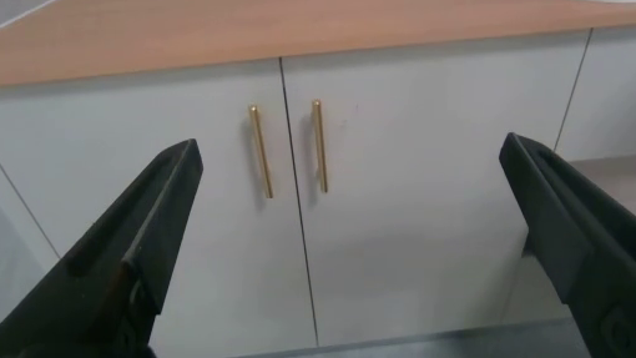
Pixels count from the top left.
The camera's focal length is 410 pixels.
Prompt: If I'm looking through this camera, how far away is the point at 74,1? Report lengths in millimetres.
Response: about 782 mm

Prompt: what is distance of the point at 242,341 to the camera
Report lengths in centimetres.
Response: about 88.6 cm

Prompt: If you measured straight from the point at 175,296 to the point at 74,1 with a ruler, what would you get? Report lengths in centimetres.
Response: about 60.1 cm

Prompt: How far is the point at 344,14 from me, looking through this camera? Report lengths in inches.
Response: about 23.1 in

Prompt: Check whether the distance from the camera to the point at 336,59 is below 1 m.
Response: yes

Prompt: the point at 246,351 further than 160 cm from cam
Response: no

